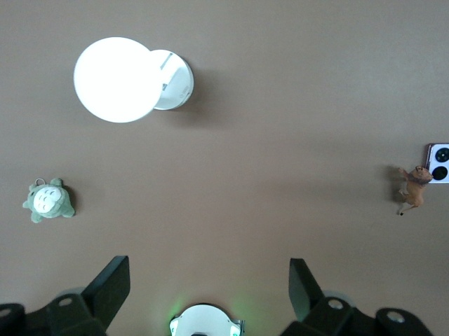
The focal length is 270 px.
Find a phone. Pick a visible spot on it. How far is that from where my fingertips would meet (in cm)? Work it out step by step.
Where the fingertips would meet: pixel (209, 273), depth ~ 16.4 cm
Phone: pixel (437, 164), depth ~ 56.8 cm
Ahead = object depth - fingertip depth = 56.8 - 16.4 = 40.4 cm
Right of the fingertips ~ 45.4 cm
Down from the fingertips ~ -7.5 cm
Distance = sqrt(ahead**2 + right**2 + down**2) = sqrt(40.4**2 + 45.4**2 + (-7.5)**2) = 61.2 cm
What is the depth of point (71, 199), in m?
0.667
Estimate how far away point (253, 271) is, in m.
0.678
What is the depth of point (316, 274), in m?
0.668
